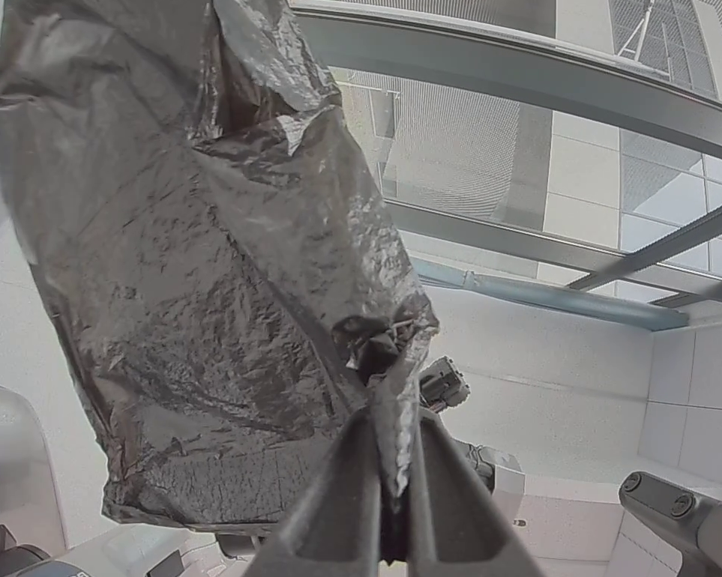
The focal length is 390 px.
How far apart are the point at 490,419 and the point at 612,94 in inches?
128.76

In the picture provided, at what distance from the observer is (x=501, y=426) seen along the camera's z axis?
3.52 m

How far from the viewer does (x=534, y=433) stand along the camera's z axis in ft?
11.39

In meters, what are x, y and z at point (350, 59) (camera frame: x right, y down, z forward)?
(-0.034, -0.626, 0.956)

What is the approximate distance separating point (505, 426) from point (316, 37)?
358.4 cm

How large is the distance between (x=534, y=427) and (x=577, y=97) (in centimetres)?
337.6

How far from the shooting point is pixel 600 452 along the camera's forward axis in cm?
335.3

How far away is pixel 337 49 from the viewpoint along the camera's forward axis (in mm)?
957

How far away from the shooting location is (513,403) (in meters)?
3.51

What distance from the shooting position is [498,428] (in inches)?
138.71

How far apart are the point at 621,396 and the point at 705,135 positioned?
3.38m

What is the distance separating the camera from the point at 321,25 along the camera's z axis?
3.158ft

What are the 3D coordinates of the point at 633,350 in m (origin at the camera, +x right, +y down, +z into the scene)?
(2.628, 0.701, 3.343)

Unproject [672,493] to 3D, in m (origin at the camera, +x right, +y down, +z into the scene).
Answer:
(0.221, 0.161, 0.226)

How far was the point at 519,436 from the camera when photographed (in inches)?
137.49

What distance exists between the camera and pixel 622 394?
334.6 cm
